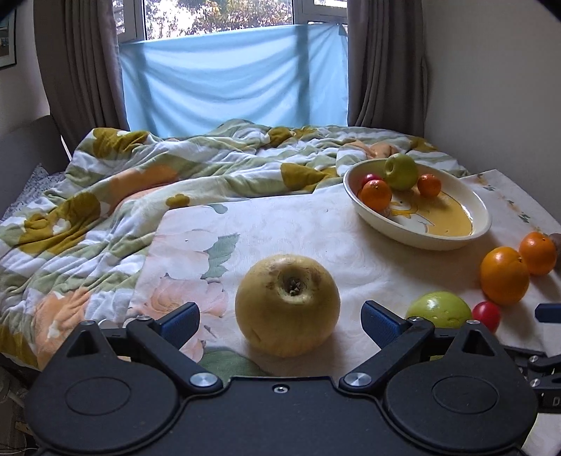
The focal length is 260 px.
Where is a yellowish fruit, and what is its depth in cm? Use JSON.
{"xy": [287, 298], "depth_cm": 14.6}
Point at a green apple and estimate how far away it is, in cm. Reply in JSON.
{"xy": [445, 309], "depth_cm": 13.6}
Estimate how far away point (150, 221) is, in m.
0.595
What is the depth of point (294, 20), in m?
1.030
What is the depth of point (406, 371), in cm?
6.0
